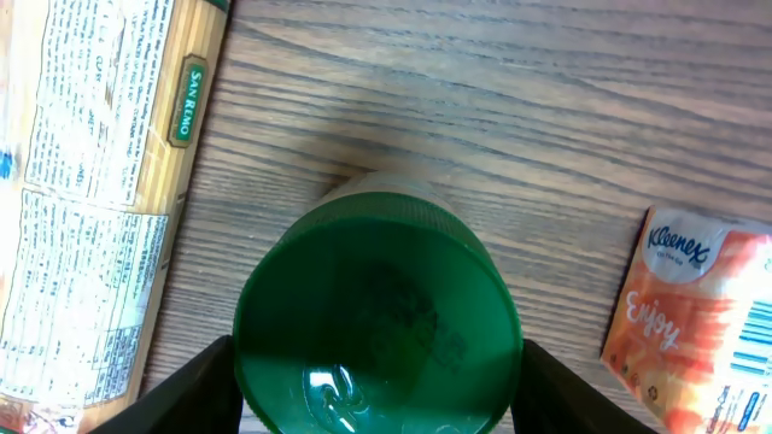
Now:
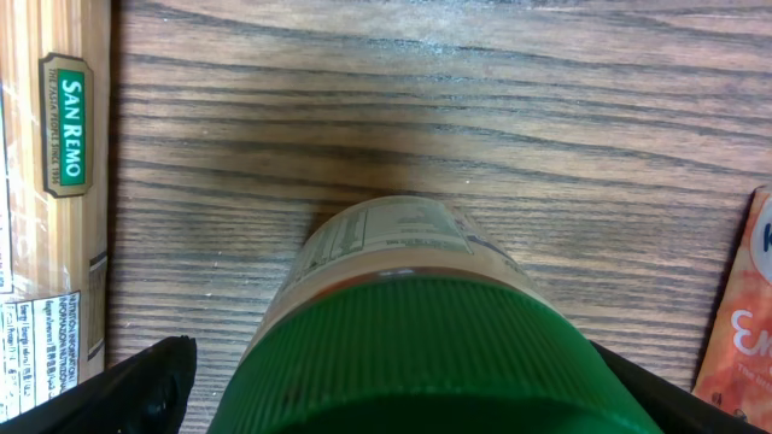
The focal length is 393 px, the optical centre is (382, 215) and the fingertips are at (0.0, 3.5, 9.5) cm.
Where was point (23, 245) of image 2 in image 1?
[146, 174]
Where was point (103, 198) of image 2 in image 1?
[192, 154]
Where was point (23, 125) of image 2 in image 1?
[165, 97]
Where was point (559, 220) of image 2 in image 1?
[511, 212]
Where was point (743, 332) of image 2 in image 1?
[632, 306]
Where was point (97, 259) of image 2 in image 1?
[181, 196]
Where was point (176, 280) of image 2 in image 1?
[230, 222]
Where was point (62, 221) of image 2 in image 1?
[170, 162]
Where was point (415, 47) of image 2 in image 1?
[422, 79]
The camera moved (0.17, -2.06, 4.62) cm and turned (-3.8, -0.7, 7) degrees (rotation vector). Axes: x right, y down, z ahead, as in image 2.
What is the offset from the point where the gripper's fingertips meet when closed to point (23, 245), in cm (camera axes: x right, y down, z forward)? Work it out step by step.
Match in image 1: (146, 174)
Lens distortion: small
Corrected for the turn = (146, 174) rotated by (3.8, 0.7, -7) degrees = (146, 177)
Shift in x = 146 - 23 = 123 px
Pixels from centre = 146 - 382 = -236 px
Depth = (focal length * move right - pixels from centre * move ahead) / shift = (393 * 0.17 - (-236) * 4.62) / 123 = (66.81 - (-1090.32)) / 123 = 1157.13 / 123 = 9.4 cm
Right of the camera = (x - centre x) * depth / focal length = (23 - 382) * 9.4 / 393 = -8.6 cm
Down from the camera = (y - centre y) * depth / focal length = (245 - 215) * 9.4 / 393 = 0.7 cm
Offset = (right, down, depth) - fingertips = (-8.6, 0.7, 9.4) - (0.0, 3.5, 9.5) = (-8.6, -2.8, -0.1) cm
Is that point where the fingertips would close? no
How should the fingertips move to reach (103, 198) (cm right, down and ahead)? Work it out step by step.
Match in image 1: (192, 154)
Lens distortion: small
Corrected for the turn = (192, 154) rotated by (3.8, 0.7, -7) degrees = (188, 151)
Shift in x = 188 - 103 = 85 px
Pixels from centre = 188 - 382 = -194 px
Depth = (focal length * move right - pixels from centre * move ahead) / shift = (393 * 0.17 - (-194) * 4.62) / 85 = (66.81 - (-896.28)) / 85 = 963.09 / 85 = 11.3 cm
Right of the camera = (x - centre x) * depth / focal length = (103 - 382) * 11.3 / 393 = -8.0 cm
Down from the camera = (y - centre y) * depth / focal length = (198 - 215) * 11.3 / 393 = -0.5 cm
Offset = (right, down, depth) - fingertips = (-8.0, -0.5, 11.3) - (0.0, 3.5, 9.5) = (-8.0, -4.0, 1.8) cm
Is that point where the fingertips would close? no
